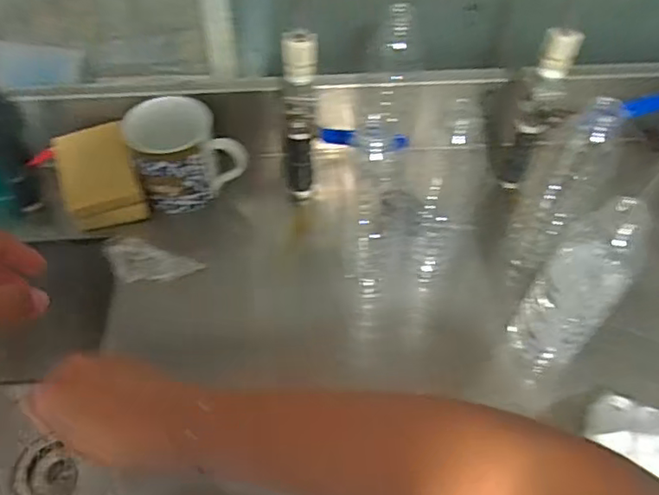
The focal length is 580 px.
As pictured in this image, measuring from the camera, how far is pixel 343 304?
68.8cm

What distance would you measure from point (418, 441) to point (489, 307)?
1.261ft

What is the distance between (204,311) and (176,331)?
3.8 cm

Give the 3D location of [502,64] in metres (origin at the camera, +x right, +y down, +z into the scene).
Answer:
(0.216, -0.229, 0.726)

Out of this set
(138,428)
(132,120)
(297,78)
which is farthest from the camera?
(132,120)

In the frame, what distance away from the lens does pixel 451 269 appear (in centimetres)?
65.3

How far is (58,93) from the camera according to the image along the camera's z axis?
648 mm

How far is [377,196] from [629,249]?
30.0cm

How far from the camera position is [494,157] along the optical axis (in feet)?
2.431

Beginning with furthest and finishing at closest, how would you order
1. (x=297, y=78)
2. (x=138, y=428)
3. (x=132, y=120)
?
(x=132, y=120), (x=297, y=78), (x=138, y=428)

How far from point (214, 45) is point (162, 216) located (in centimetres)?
21.4

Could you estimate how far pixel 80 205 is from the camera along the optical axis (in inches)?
23.84

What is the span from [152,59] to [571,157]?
524mm

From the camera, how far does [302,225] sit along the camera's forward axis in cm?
69.5

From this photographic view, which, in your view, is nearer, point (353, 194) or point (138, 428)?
point (138, 428)

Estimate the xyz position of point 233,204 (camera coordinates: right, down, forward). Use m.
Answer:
(-0.112, -0.050, 0.670)

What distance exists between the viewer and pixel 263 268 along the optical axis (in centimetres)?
67.8

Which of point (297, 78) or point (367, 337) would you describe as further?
point (367, 337)

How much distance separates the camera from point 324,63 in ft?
2.589

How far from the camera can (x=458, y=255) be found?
0.650 metres

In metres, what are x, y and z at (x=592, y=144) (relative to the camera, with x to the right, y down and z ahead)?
(0.228, -0.089, 0.502)

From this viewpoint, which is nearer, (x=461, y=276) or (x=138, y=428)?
(x=138, y=428)

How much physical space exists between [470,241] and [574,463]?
0.403m
